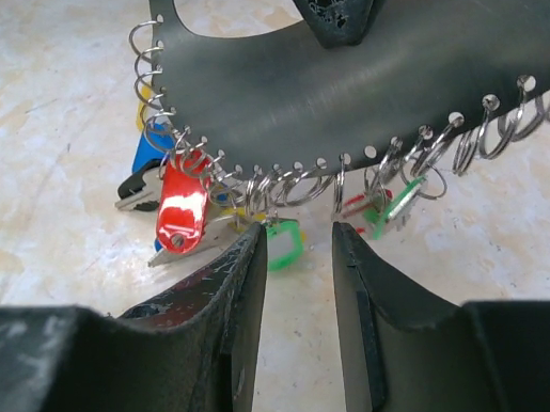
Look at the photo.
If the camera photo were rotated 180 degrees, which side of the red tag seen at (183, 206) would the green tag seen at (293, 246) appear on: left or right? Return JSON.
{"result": "left"}
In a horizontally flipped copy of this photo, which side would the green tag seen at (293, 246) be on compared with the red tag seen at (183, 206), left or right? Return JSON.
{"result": "left"}
